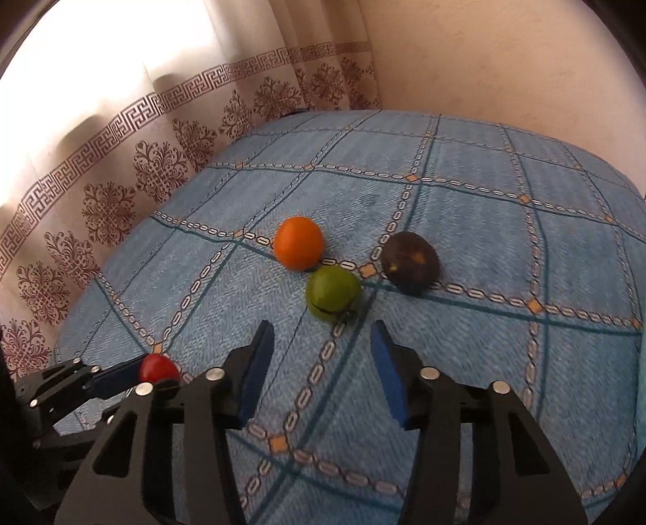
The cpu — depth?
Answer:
No cpu in view
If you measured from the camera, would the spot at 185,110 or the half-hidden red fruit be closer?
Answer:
The half-hidden red fruit
